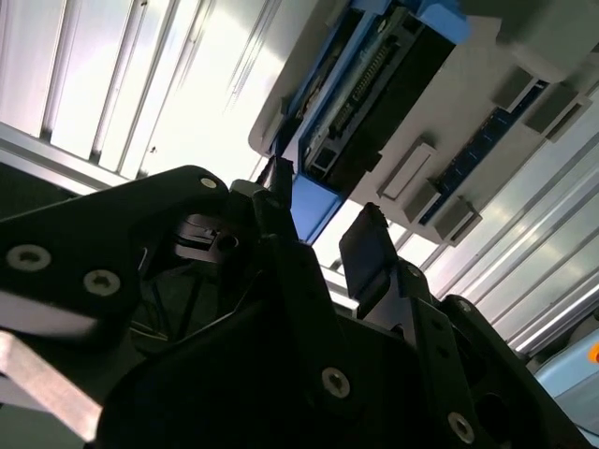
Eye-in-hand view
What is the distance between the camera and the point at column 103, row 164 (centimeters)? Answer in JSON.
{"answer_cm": 31.3}
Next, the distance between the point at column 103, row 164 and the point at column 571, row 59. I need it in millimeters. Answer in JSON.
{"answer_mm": 320}
